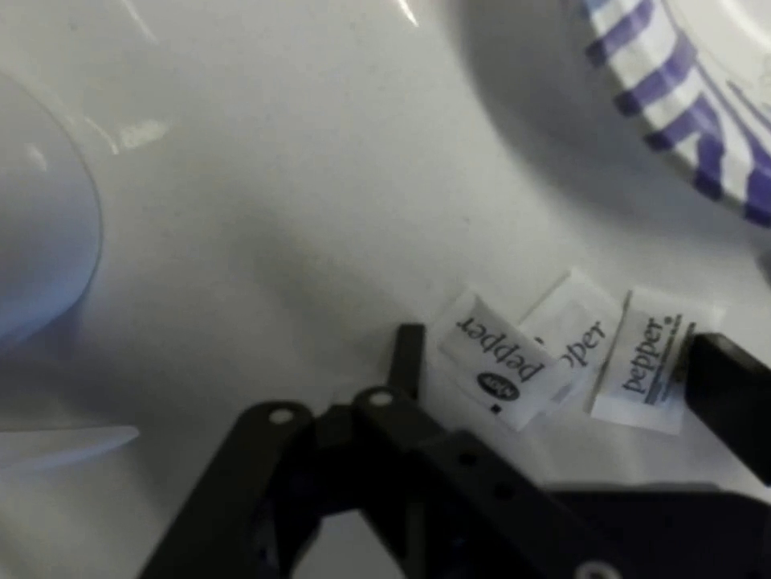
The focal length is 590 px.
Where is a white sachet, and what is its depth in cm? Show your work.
Pixel: (641, 400)
Endpoints: (634, 425), (679, 296)
Size in pixels = √((679 - 634)² + (425 - 296)²) = 137 px
Real size ≈ 3.9 cm
Distance = focal length · real size / size in pixels = 590 · 3.9 / 137 = 16.8 cm
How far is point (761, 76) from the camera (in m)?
0.133
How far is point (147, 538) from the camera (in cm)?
19.0
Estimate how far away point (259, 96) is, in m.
0.143
